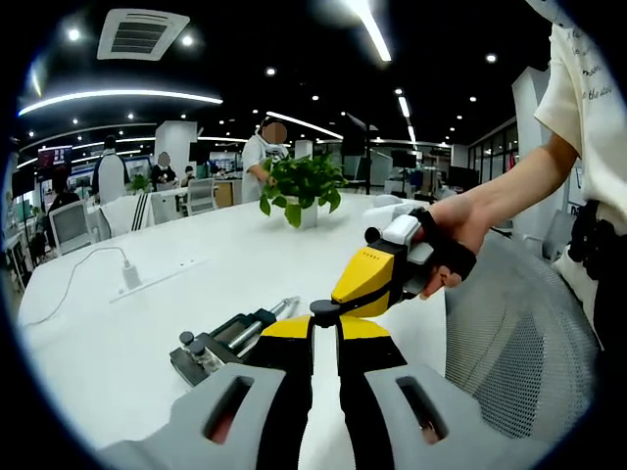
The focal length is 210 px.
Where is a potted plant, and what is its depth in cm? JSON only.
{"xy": [306, 183], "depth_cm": 72.1}
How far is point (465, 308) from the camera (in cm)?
27.3
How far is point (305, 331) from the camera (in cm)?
9.0
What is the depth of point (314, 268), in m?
0.484
